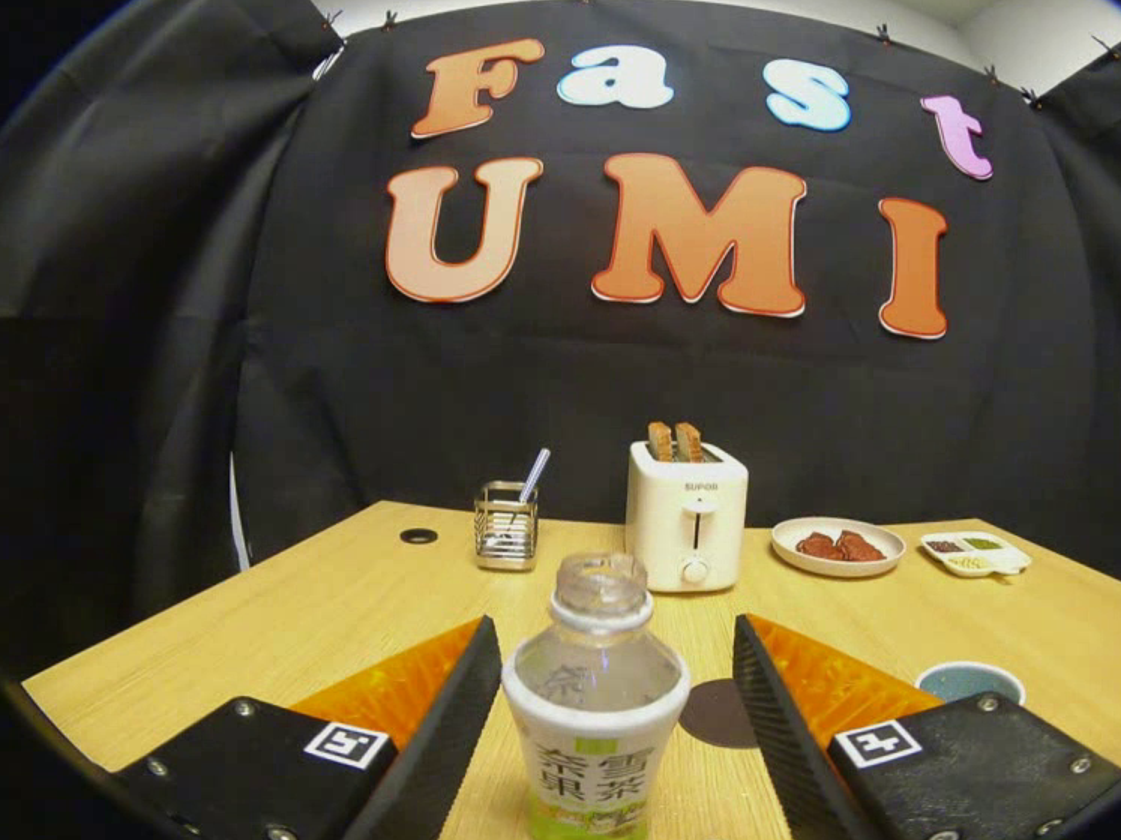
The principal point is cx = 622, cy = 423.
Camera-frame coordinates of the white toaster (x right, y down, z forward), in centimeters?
[6.3, 8.4, 48.2]
